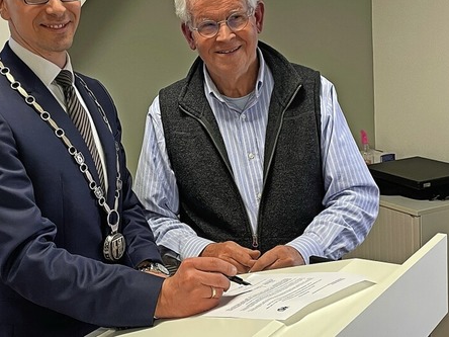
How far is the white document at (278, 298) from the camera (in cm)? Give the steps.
Opposite edges: (203, 315), (374, 283)
True size ≈ 28.7 cm
Apparent size = √((374 - 203)² + (315 - 283)²) = 174 px
Focal length ≈ 710 px
Distance = focal length × true size / apparent size = 710 × 28.7 / 174 = 117.1 cm
